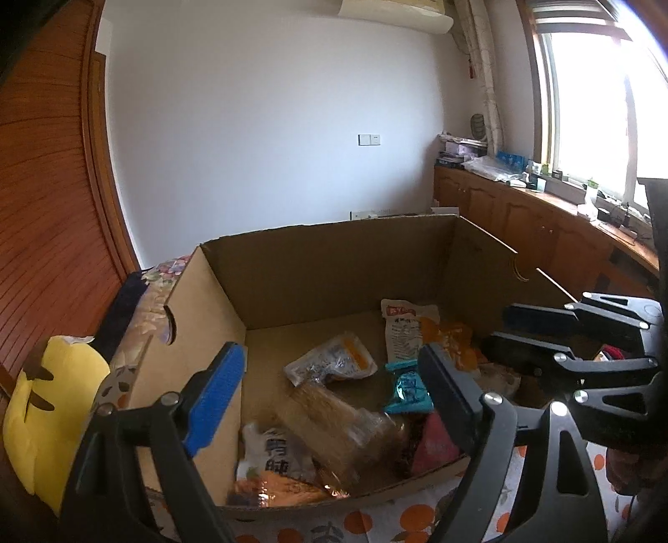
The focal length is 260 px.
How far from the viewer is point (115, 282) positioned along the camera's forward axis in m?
0.719

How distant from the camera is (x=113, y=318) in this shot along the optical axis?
60.4cm

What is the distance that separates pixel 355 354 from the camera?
0.256 meters

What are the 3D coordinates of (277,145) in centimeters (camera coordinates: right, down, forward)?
(-37.9, -91.3, 160.2)

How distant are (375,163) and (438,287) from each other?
68.50 inches

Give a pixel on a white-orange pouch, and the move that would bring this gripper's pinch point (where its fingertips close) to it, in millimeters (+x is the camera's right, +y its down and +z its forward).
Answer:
(335, 363), offset (3, 51, 114)

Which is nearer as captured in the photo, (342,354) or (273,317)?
(342,354)

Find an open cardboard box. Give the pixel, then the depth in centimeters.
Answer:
(317, 266), 28.1 centimeters

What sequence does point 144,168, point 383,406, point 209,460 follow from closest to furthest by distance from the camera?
point 209,460 → point 383,406 → point 144,168

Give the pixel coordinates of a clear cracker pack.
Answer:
(335, 431)

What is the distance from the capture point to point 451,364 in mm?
91

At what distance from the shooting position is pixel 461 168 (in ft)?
5.432

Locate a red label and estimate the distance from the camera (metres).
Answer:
[399,311], 0.308 metres

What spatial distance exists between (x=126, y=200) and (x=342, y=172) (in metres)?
1.726

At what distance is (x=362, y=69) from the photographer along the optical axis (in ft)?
4.619

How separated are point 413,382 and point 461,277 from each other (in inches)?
6.10

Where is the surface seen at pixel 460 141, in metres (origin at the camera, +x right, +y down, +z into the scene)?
(0.979, -1.026, 1.579)

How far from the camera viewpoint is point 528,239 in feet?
3.818

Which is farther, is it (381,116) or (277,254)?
(381,116)

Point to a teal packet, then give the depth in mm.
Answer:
[410,391], 190 mm

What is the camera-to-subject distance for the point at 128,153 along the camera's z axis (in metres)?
1.277

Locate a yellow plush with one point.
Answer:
[45, 417]

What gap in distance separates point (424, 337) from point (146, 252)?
2.202m
